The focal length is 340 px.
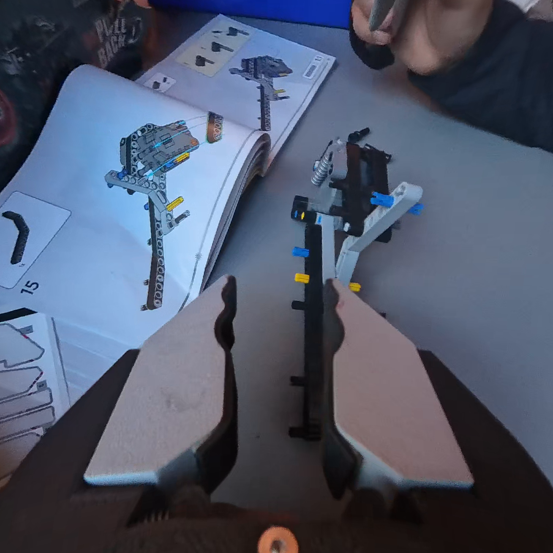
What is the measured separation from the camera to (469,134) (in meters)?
0.34

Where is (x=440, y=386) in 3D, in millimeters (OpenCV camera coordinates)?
(40, 27, 79)

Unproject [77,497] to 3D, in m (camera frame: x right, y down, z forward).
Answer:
(-0.035, 0.039, 0.057)

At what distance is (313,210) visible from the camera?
0.702ft

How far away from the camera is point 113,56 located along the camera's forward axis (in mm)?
266

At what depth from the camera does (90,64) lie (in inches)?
9.65

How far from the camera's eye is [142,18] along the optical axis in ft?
0.86

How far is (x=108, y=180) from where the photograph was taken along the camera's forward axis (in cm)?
20.7

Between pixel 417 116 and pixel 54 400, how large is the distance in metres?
0.37

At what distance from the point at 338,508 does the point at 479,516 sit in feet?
0.37

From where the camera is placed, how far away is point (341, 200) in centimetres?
18.4

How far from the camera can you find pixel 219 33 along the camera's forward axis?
356mm

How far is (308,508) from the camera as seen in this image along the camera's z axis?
142 millimetres

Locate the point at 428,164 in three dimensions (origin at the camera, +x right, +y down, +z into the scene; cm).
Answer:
(13.2, -9.4, 30.4)

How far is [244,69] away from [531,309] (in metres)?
0.31
